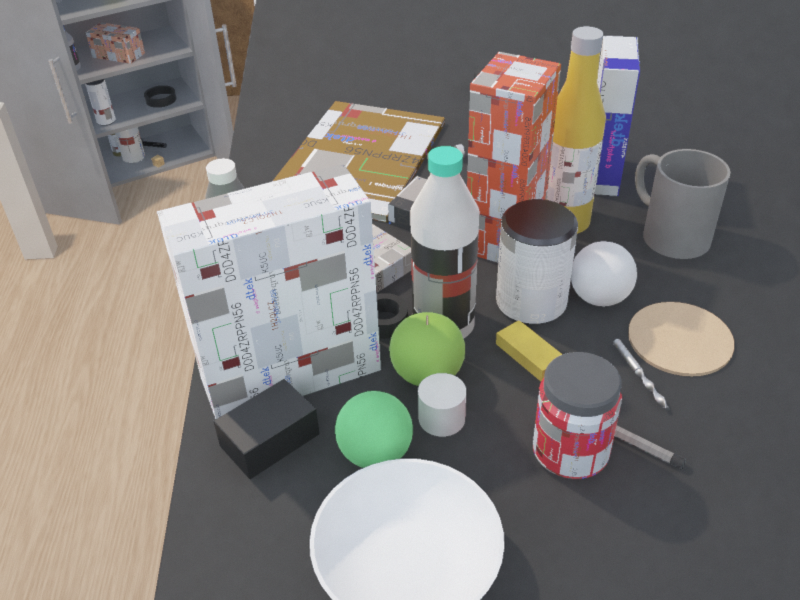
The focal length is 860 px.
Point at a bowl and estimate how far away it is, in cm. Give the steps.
Position in the image: (407, 535)
Opposite edges: (312, 529), (502, 529)
Size in the image = 502 - 312 = 190 px
Real size: about 14.7 cm
Depth = focal length * real size / size in the image = 860 * 14.7 / 190 = 66.5 cm
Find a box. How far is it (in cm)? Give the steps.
Position in the image: (509, 139)
Opposite edges: (495, 261), (517, 55)
Size in the image = sqrt((517 - 495)^2 + (261 - 55)^2) = 207 px
Real size: about 22.2 cm
Depth = focal length * real size / size in the image = 860 * 22.2 / 207 = 92.2 cm
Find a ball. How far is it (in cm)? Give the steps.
Position in the image: (373, 429)
Opposite edges: (336, 437), (410, 418)
Size in the image = sqrt((410 - 336)^2 + (437 - 418)^2) = 76 px
Real size: about 6.4 cm
Depth = focal length * real size / size in the image = 860 * 6.4 / 76 = 72.4 cm
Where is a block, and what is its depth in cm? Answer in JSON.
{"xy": [527, 348], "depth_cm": 83.5}
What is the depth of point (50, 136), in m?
2.257
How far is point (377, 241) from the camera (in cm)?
94.8
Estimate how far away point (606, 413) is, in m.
0.687
